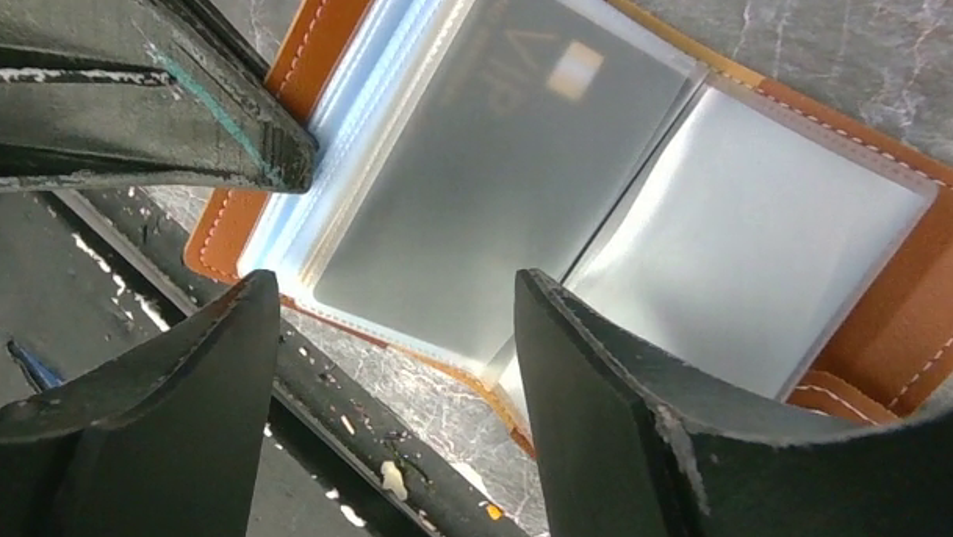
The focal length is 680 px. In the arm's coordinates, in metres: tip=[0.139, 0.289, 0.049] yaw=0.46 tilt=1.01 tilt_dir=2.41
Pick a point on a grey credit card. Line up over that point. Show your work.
Grey credit card: at (478, 174)
Where the gripper would land: (414, 280)
Offset right in the image ~ 0.017 m
Offset up in the image ~ 0.024 m
Image right, in the arm's axes = (cos(yaw), sin(yaw)) = (cos(0.46), sin(0.46)) = (0.896, 0.444)
Image up, in the arm's axes = (-sin(yaw), cos(yaw)) = (-0.444, 0.896)
Move = offset right * image right + offset up * image up = 0.017 * (0.896, 0.444) + 0.024 * (-0.444, 0.896) = (0.005, 0.029) m
Target = tip + move = (0.139, 0.289) + (0.005, 0.029) = (0.144, 0.318) m
Length of the move = sqrt(0.005**2 + 0.029**2) = 0.029 m
Already lined up (within 0.02 m)? 0.029 >= 0.02, so no
